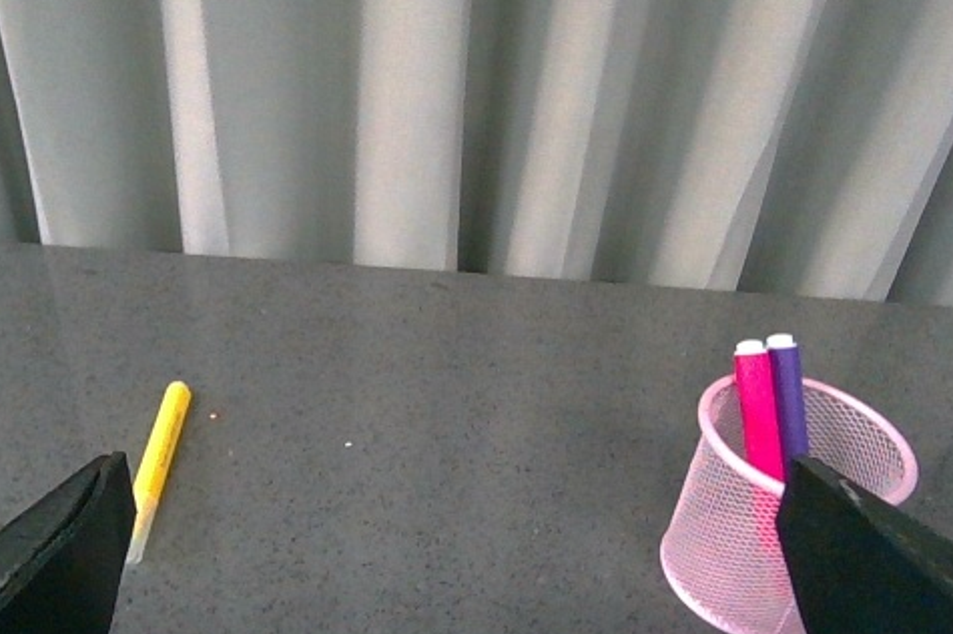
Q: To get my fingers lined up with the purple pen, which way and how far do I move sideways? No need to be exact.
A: right by 18 centimetres
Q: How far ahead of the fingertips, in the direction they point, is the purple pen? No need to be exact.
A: ~22 centimetres
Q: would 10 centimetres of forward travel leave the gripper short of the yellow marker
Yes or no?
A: yes
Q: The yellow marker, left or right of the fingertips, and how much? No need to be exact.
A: left by 13 centimetres
